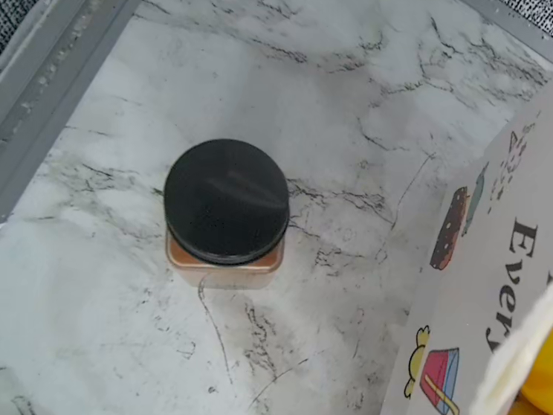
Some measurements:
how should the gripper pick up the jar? grip it gently but firmly around the sides and keep it upright so nothing spills.
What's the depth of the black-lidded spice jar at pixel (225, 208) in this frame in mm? 196 millimeters
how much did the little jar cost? can't tell from a photo
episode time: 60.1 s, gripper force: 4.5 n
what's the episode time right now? 60.1 s
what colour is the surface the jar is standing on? it's white with grey marble-like veins.
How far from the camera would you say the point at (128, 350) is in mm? 283 millimeters
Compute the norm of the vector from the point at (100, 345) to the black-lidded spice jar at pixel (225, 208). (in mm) 125 millimeters
